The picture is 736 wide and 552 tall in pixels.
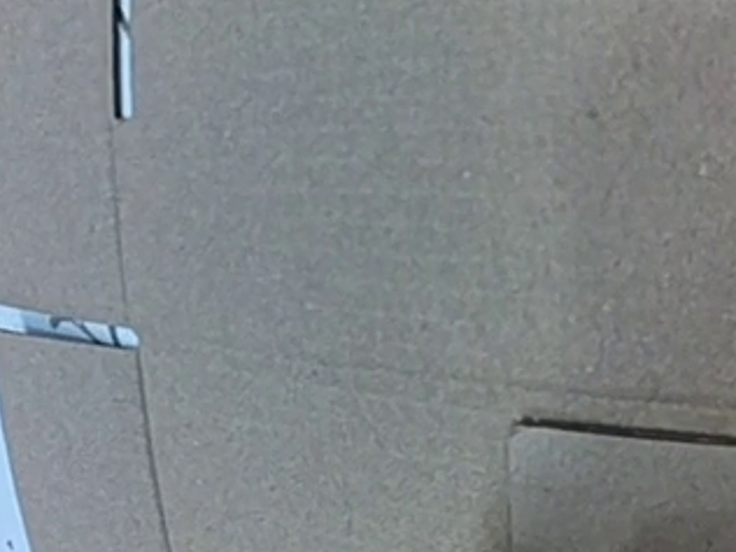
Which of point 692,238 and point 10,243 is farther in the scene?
point 10,243

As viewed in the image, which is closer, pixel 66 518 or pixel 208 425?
pixel 208 425

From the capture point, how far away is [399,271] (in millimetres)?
102

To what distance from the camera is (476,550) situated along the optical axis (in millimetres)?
104

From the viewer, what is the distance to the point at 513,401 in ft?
0.318

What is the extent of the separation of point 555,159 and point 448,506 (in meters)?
0.049

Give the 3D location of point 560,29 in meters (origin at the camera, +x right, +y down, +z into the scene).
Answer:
(0.021, -0.028, 0.085)

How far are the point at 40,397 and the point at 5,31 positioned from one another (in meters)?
0.071

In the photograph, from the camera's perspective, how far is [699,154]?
0.079 m

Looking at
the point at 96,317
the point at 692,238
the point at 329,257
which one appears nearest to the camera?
the point at 692,238

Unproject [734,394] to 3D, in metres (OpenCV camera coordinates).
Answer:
(0.041, 0.014, 0.082)

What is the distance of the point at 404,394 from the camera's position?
105mm

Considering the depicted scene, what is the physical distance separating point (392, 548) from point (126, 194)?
0.227ft

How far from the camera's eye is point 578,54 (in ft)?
0.276

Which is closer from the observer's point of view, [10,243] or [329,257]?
[329,257]

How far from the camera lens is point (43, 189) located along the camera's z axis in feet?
0.456

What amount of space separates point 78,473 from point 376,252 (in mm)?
87

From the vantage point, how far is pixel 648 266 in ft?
0.278

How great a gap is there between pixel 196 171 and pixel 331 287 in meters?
0.028

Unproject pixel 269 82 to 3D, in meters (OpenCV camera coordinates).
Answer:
(-0.014, -0.026, 0.107)

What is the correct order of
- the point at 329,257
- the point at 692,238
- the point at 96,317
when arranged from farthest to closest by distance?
1. the point at 96,317
2. the point at 329,257
3. the point at 692,238

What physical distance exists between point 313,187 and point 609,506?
0.185ft

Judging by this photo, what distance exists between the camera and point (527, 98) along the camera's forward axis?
89 mm
